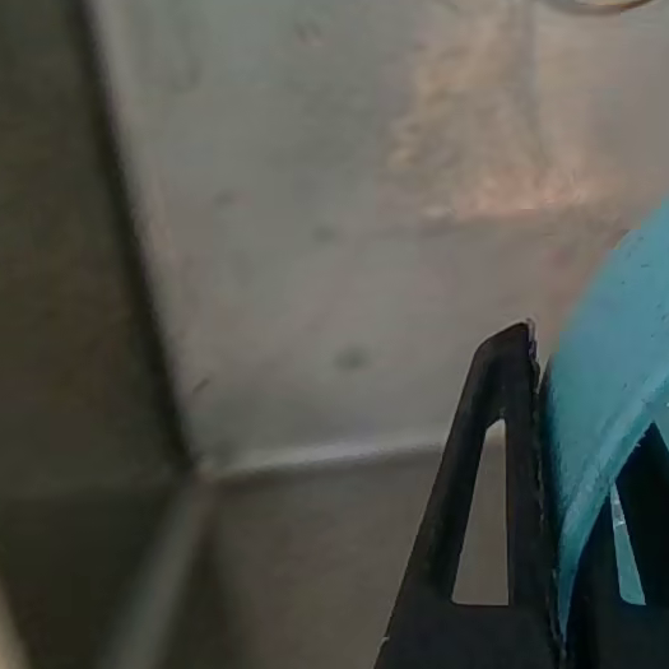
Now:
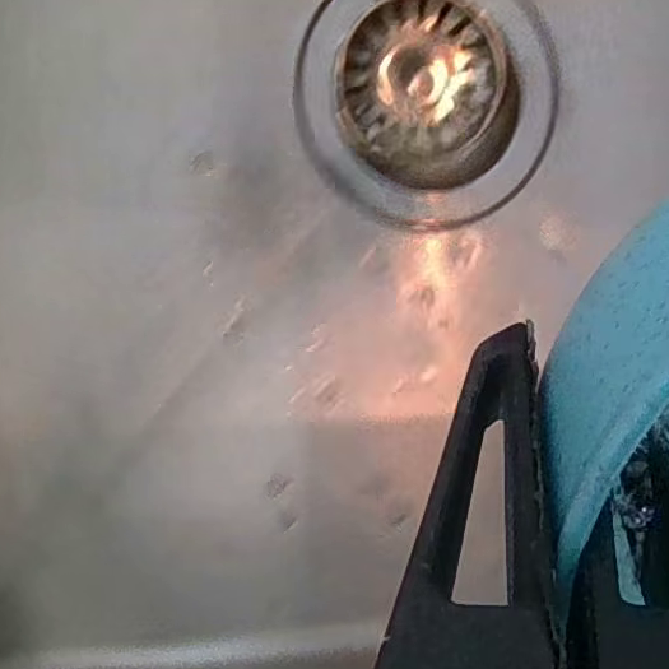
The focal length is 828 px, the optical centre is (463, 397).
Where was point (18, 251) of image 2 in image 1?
[237, 60]
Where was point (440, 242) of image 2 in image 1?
[609, 21]
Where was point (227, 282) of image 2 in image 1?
[419, 76]
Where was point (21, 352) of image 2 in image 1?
[245, 157]
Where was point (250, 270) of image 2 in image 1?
[438, 63]
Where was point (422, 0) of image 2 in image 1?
out of view
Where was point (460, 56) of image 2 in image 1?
out of view
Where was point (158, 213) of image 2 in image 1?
[355, 13]
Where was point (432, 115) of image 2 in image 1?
out of view
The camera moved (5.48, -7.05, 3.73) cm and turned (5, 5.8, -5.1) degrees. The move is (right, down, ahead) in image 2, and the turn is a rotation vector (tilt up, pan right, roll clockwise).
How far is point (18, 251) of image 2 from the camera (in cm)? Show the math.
Same point in image 1: (237, 60)
Lens distortion: small
With the camera's turn undone = (237, 60) rotated by (-5, -5.8, 5.1) degrees = (181, 110)
Disparity in x = 181 − 18 = 163 px
Pixels from centre = 181 − 463 = -282 px
Depth = (focal length × move right − pixels from centre × move ahead) ÷ disparity = (828 × 5.48 − (-282) × 3.73) ÷ 163 = (4537.44 − (-1051.86)) ÷ 163 = 5589.3 ÷ 163 = 34.3 cm
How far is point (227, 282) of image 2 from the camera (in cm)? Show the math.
Same point in image 1: (419, 76)
Lens distortion: small
With the camera's turn undone = (419, 76) rotated by (-5, -5.8, 5.1) degrees = (362, 148)
Disparity in x = 362 − 227 = 135 px
Pixels from centre = 362 − 463 = -101 px
Depth = (focal length × move right − pixels from centre × move ahead) ÷ disparity = (828 × 5.48 − (-101) × 3.73) ÷ 135 = (4537.44 − (-376.73)) ÷ 135 = 4914.17 ÷ 135 = 36.4 cm
